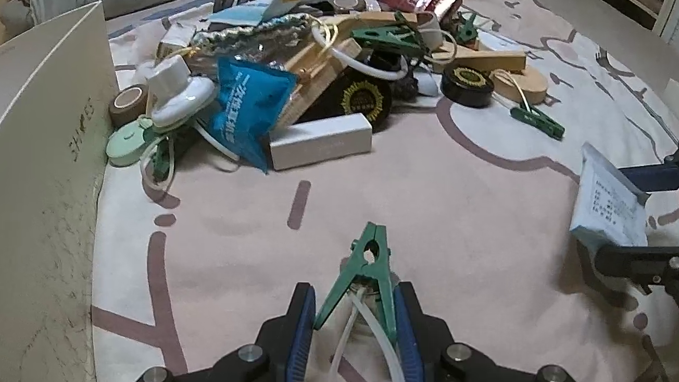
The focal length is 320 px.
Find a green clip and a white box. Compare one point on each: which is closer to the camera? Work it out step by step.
Green clip: pixel (531, 116), depth ≈ 22.1 cm
White box: pixel (343, 135), depth ≈ 18.5 cm
Compare the depths: 18.5 < 22.1
Closer to the camera: white box
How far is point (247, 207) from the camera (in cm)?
16.8
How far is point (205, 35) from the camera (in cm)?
16.3
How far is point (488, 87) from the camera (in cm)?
22.9
